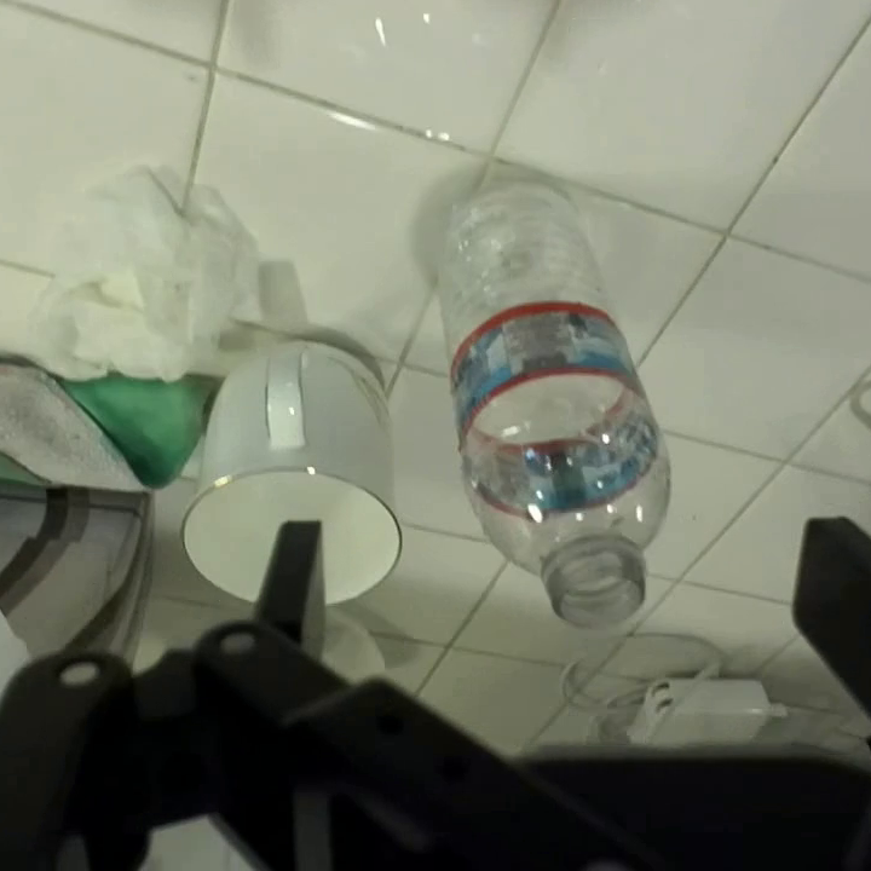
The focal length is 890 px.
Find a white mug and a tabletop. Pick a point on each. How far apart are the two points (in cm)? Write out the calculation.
White mug: at (299, 451), depth: about 33.1 cm
Tabletop: at (359, 157), depth: about 35.6 cm
Offset in the image plane: about 12.0 cm
Depth offset = 35.6 - 33.1 = 2.5 cm
Straight-line distance = sqrt(offset in the image plane^2 + depth offset^2) = sqrt(12.0^2 + 2.5^2) = 12.3 cm
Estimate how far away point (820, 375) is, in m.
0.439
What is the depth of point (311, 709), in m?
0.094
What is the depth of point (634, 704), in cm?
63.8
